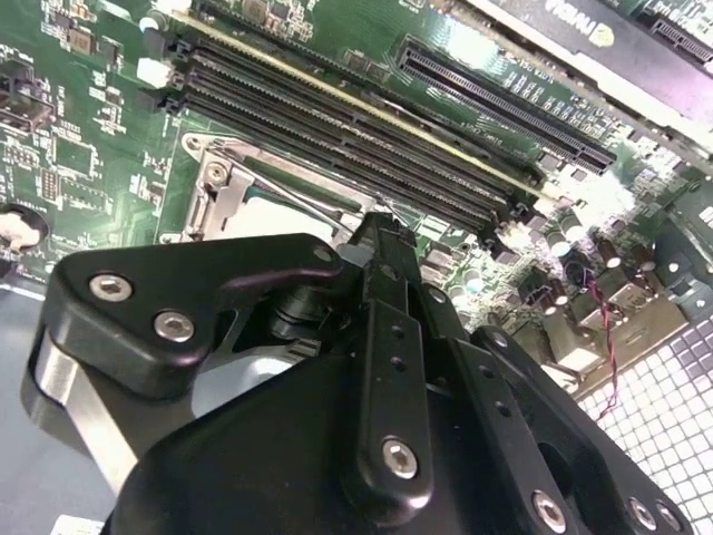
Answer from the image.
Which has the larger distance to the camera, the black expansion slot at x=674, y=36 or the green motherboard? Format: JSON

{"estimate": "green motherboard"}

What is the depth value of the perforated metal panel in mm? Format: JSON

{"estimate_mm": 179}

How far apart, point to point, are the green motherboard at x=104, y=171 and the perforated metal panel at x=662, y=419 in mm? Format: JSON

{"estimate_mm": 256}

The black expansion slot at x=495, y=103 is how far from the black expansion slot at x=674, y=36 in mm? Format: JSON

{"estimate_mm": 55}

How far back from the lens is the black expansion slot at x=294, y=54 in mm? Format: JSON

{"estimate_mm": 152}

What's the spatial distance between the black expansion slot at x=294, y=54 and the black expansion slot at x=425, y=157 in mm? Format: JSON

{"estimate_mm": 61}

